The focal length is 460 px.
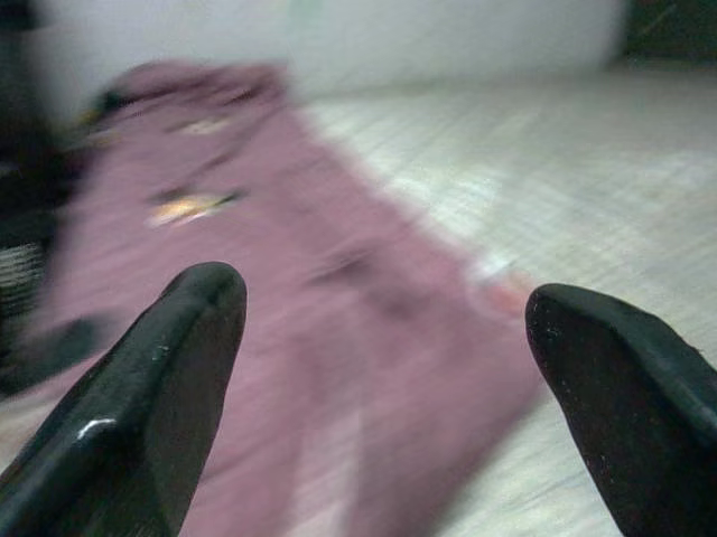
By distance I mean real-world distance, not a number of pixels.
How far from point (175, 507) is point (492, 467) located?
0.248 m

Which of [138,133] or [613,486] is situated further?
[138,133]

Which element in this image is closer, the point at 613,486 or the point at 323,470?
the point at 613,486

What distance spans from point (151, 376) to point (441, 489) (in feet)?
0.723

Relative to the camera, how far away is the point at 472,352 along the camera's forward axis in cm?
32.1

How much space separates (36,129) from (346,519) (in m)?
0.931

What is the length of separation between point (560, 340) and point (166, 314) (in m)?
0.072

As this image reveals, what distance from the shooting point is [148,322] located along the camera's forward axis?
0.229ft

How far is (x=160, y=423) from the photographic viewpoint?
62 mm

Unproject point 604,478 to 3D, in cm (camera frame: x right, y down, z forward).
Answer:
(4.0, 3.5, 7.5)

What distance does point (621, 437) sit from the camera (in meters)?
0.070

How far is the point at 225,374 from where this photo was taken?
0.093 meters

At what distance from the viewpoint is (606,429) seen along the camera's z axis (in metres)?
0.073

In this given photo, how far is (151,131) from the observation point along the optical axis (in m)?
0.935

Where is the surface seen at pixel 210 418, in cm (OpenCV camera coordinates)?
(-2.8, 2.8, 8.4)

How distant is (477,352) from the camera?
1.056 ft

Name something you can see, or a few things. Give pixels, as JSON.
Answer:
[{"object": "blanket", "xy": [281, 290]}]

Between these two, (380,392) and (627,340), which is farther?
(380,392)
